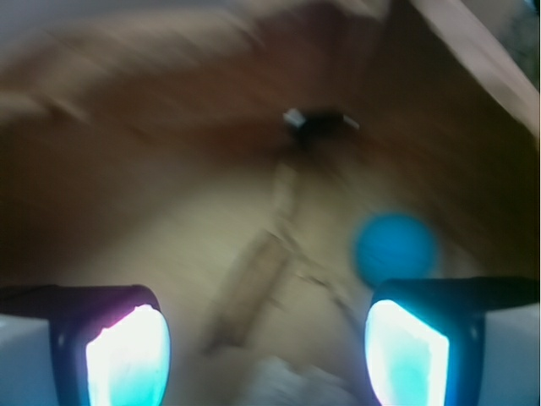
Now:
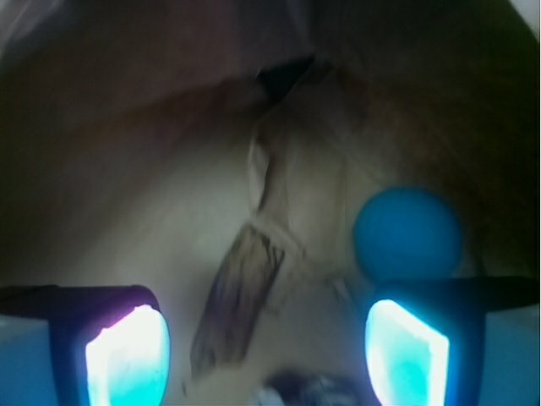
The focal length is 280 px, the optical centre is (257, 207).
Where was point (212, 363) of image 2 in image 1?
[219, 341]
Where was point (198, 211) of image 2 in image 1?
[227, 216]
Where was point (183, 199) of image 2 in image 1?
[217, 206]
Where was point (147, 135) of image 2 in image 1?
[200, 153]
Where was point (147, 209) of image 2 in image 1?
[188, 208]
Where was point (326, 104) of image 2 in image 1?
[335, 151]
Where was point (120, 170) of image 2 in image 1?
[175, 175]
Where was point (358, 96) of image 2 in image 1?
[359, 148]
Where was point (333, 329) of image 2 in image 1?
[326, 329]
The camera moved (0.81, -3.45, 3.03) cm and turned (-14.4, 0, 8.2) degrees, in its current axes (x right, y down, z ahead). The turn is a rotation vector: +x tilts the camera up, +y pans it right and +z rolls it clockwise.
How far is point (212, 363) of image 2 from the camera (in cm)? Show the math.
Match in image 1: (219, 341)
Lens distortion: small
Without the rotation = (219, 341) rotated by (14.4, 0, -8.2) degrees = (235, 266)
Shift in y = 266 - 363 = -97 px
Pixels from centre = 266 - 207 = 59 px
Depth = (focal length · move down - pixels from centre · move ahead) / shift = (280 · (-3.45) - 59 · 3.03) / (-97) = (-966 - 178.77) / (-97) = -1144.77 / (-97) = 11.8 cm
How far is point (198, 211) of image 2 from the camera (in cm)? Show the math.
Match in image 1: (227, 216)
Lens distortion: small
Without the rotation = (227, 216) rotated by (14.4, 0, -8.2) degrees = (223, 149)
Shift in y = 149 - 211 = -62 px
Pixels from centre = 149 - 207 = -58 px
Depth = (focal length · move down - pixels from centre · move ahead) / shift = (280 · (-3.45) - (-58) · 3.03) / (-62) = (-966 - (-175.74)) / (-62) = -790.26 / (-62) = 12.7 cm
